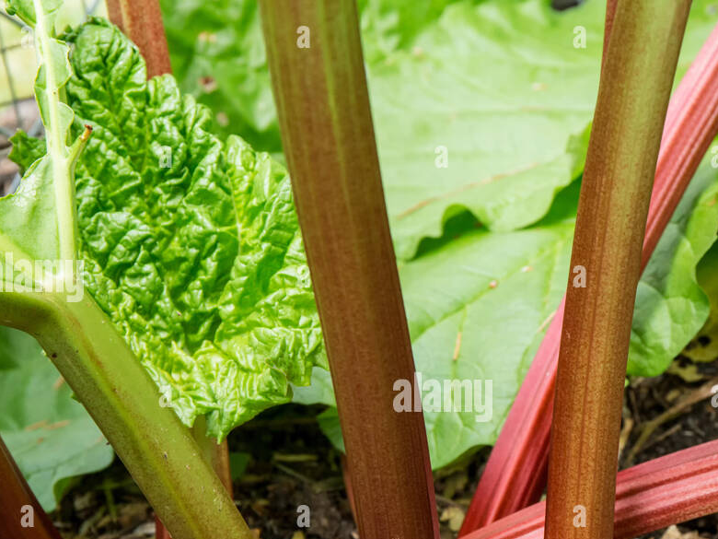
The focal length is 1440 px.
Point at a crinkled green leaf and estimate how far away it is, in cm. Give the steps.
Pixel: (188, 240)
Opposite edges: (87, 24), (263, 409)
Size in the image = √((263 − 87)² + (409 − 24)²) = 423 px
True size ≈ 17.0 cm
Distance from the camera = focal length × true size ÷ size in the image = 1440 × 17.0 ÷ 423 = 57.9 cm
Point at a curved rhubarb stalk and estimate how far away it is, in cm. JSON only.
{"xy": [6, 497], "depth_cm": 58.9}
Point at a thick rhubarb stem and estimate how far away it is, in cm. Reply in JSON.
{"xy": [154, 467], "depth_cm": 52.5}
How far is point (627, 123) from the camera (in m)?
0.49
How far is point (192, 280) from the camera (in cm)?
58.5
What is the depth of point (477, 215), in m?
0.75
